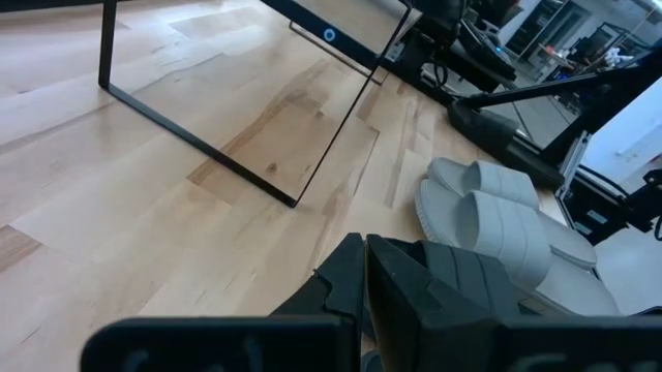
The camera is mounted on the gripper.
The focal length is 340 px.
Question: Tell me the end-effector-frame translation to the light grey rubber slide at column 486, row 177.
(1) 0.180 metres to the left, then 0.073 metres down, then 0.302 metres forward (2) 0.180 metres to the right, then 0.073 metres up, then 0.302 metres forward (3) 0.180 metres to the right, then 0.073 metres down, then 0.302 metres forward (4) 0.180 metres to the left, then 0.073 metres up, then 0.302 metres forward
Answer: 3

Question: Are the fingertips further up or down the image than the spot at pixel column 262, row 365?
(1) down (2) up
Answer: 2

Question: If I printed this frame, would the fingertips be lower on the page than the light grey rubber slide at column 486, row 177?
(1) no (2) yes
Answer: 2

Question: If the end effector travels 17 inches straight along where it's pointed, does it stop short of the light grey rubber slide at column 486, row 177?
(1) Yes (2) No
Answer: 2

